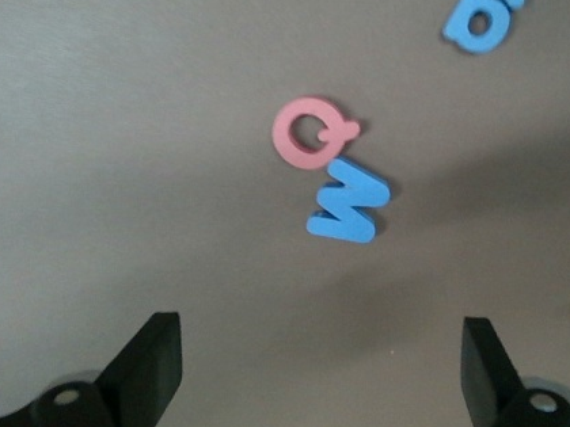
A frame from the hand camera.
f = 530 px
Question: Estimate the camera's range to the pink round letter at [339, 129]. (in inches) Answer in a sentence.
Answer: In camera coordinates, the pink round letter at [339, 129] has a depth of 9.2 inches.

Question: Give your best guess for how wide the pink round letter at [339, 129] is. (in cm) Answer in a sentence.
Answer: Width-wise, the pink round letter at [339, 129] comes in at 3.4 centimetres.

